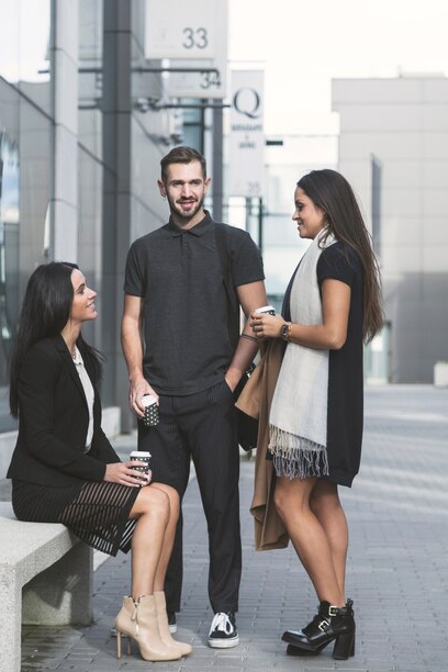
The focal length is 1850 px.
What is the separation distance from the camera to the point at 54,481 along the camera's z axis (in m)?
7.60

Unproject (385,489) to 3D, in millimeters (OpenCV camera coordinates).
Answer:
(1527, 1444, 17414)

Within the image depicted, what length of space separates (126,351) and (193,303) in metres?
0.37

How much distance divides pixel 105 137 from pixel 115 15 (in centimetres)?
187

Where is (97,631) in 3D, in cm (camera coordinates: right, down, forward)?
(-58, 136, 850)

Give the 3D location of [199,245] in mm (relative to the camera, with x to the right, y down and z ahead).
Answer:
(-109, -400, 8152)

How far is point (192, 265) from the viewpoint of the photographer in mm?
8126

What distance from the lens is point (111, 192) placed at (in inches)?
1062

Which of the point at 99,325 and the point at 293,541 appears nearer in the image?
the point at 293,541

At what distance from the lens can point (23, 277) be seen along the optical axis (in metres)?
19.0

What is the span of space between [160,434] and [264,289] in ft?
2.58

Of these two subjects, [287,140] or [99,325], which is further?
[287,140]

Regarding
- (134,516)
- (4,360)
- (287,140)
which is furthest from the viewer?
(287,140)

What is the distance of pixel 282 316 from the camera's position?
26.1 feet

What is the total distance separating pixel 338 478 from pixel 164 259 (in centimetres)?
133

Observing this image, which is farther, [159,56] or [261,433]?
[159,56]

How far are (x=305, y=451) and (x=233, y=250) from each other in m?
1.09

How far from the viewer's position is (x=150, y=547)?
7487 mm

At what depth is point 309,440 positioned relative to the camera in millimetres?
7570

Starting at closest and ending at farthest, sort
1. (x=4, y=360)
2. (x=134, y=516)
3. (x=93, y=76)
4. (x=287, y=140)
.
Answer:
1. (x=134, y=516)
2. (x=4, y=360)
3. (x=93, y=76)
4. (x=287, y=140)

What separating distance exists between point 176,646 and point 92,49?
18.4m

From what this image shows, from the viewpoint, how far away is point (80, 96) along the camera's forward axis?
78.6 feet

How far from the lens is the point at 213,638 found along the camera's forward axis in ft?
26.4
